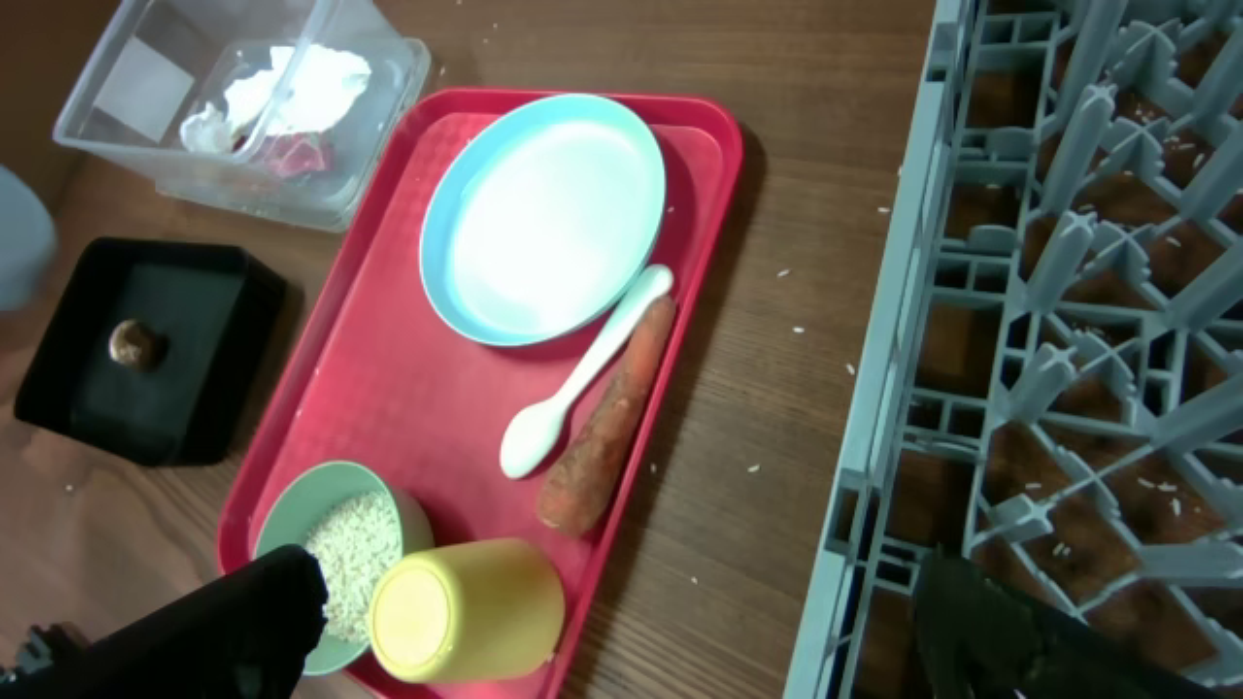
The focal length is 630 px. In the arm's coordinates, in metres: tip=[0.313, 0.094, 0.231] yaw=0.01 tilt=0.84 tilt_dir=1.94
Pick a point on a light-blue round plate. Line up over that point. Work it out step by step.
Light-blue round plate: pixel (540, 224)
Going straight down, the gripper lands at: (798, 576)
Error right in the image ≈ -0.154 m
Error up in the image ≈ 0.228 m
Image right, in the arm's axes = (cos(yaw), sin(yaw)) = (cos(0.01), sin(0.01)) = (1.000, 0.010)
Image up, in the arm's axes = (-sin(yaw), cos(yaw)) = (-0.010, 1.000)
Move = error right · image right + error up · image up = -0.154 · (1.000, 0.010) + 0.228 · (-0.010, 1.000) = (-0.156, 0.226) m
Goal = tip + move = (0.313, 0.094) + (-0.156, 0.226) = (0.157, 0.320) m
Length of the move = √((-0.156)² + 0.226²) = 0.275 m
Already lined up (within 0.02 m)? 0.275 ≥ 0.02, so no
